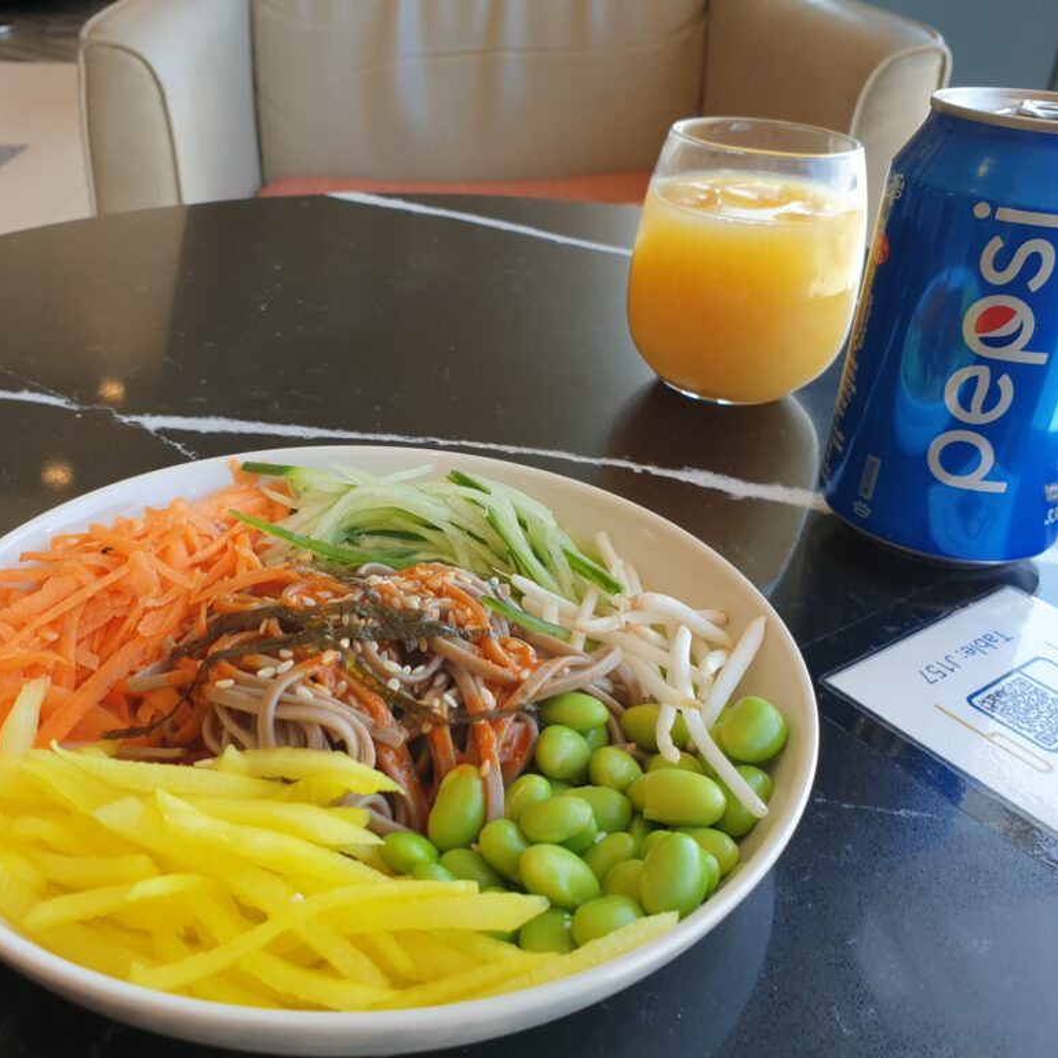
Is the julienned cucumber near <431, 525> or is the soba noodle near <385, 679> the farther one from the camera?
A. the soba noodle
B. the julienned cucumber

B.

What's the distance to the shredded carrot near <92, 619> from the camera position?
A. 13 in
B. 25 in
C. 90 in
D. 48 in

A.

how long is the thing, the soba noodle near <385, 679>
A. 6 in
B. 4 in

B.

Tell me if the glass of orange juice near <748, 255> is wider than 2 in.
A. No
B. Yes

B.

